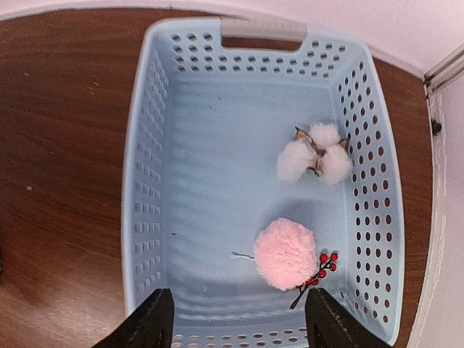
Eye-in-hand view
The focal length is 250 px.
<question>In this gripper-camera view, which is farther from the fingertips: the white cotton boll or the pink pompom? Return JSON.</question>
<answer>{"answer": "white cotton boll"}</answer>
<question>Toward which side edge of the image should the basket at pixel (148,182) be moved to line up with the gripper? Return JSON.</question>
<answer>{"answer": "right"}</answer>
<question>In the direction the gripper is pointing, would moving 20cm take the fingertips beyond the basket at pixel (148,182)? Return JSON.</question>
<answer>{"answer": true}</answer>
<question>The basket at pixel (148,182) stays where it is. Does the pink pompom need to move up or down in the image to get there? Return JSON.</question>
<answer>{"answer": "up"}</answer>
